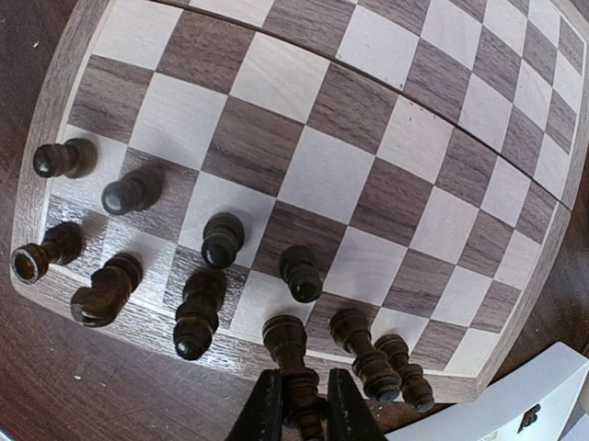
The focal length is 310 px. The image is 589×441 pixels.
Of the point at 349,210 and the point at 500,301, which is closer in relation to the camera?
the point at 349,210

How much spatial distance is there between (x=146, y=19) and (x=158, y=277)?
10.3 centimetres

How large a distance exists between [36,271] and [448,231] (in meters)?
0.17

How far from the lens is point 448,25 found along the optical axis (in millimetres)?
113

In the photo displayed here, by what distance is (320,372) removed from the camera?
13.8 cm

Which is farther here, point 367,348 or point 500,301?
point 500,301

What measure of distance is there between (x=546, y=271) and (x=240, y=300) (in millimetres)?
181

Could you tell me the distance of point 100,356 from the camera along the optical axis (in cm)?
14.4

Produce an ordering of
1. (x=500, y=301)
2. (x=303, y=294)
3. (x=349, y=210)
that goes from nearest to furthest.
(x=303, y=294)
(x=349, y=210)
(x=500, y=301)

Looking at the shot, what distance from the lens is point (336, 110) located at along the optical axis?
11.4 centimetres

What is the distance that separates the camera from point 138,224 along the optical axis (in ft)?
0.36

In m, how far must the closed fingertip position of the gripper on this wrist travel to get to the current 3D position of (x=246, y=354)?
0.05

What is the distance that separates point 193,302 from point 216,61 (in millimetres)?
87

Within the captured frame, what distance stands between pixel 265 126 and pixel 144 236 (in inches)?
2.48

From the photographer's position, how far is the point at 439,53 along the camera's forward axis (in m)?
0.12

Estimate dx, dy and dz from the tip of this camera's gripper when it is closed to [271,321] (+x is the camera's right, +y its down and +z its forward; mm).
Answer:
(-13, -13, 30)

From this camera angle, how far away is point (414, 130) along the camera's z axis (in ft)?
0.39

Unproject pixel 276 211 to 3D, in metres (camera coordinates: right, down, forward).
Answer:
(-0.009, -0.002, 0.118)

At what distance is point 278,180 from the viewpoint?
0.12 meters

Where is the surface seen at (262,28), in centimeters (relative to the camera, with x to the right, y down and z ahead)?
(-1.4, -7.2, 10.3)

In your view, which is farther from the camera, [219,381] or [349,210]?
[219,381]

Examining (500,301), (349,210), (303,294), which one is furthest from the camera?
(500,301)

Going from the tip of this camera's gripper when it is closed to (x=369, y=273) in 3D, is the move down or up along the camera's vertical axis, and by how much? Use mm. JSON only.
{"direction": "up", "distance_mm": 31}

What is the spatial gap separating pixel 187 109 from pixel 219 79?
0.02 meters

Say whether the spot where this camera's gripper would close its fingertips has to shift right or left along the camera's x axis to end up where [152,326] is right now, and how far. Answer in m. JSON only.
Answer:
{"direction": "left", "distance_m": 0.066}

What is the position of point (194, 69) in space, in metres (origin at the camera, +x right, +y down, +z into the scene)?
(-0.039, -0.055, 0.102)

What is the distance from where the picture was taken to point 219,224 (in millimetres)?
111
